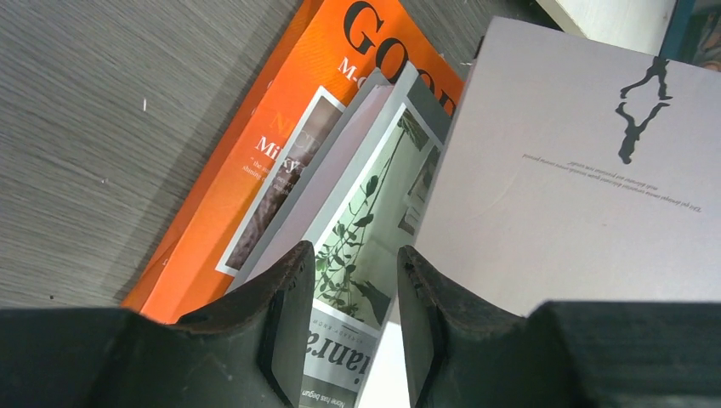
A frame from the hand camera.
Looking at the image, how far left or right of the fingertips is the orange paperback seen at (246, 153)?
2.6in left
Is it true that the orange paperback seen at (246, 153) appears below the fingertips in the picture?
no
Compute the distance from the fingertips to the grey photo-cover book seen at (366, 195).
3.4in
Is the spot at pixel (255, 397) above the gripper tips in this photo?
no
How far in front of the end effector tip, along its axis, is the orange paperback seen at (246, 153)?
3.3in
